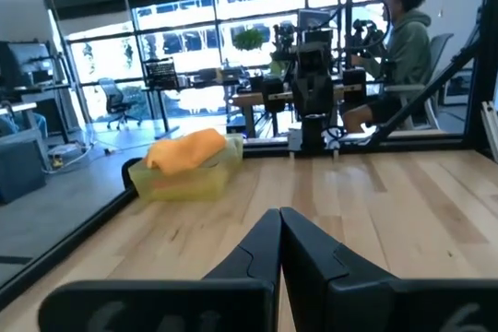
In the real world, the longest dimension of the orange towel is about 156 mm.
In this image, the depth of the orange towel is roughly 563 mm.
